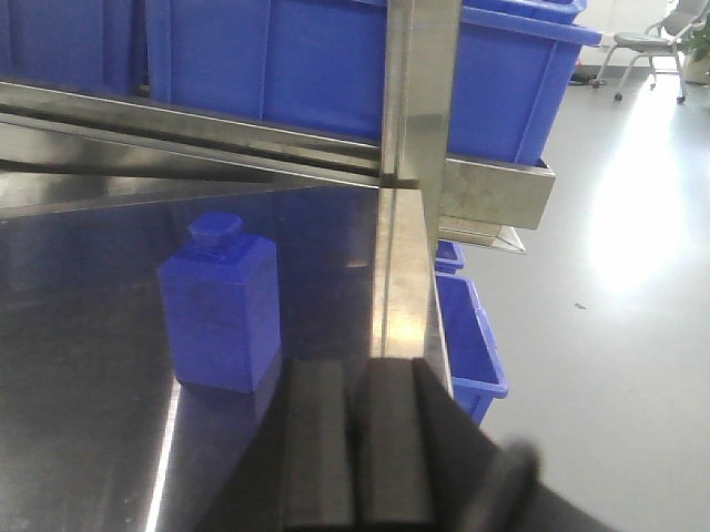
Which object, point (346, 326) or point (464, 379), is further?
point (464, 379)

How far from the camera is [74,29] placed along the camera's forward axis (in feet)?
2.035

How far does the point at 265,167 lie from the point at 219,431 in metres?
0.343

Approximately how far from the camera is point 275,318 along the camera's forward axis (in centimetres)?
29.8

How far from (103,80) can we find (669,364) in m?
1.652

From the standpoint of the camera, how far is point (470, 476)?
0.078 m

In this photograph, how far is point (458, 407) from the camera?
98mm

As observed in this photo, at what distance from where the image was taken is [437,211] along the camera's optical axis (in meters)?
0.571

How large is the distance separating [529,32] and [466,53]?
0.064 m

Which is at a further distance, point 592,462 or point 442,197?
point 592,462

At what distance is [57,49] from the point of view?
0.627 m

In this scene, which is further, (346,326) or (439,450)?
(346,326)

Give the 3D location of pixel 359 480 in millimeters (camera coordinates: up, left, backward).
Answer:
(-35, -1, -82)

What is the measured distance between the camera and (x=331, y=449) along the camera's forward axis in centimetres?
8.6

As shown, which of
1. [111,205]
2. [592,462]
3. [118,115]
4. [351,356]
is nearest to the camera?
[351,356]

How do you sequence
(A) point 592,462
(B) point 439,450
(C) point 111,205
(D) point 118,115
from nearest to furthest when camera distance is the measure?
(B) point 439,450
(C) point 111,205
(D) point 118,115
(A) point 592,462

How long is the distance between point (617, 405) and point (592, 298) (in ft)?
1.729

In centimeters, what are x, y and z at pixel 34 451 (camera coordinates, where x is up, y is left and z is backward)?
(-9.2, 14.4, -24.9)

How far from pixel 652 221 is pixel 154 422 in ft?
8.608

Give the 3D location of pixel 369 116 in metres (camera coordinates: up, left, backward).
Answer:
(0.144, -0.016, -0.601)

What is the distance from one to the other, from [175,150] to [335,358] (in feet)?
1.096

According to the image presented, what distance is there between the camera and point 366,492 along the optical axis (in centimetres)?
8.0

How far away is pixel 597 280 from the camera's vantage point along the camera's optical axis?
2.028 metres
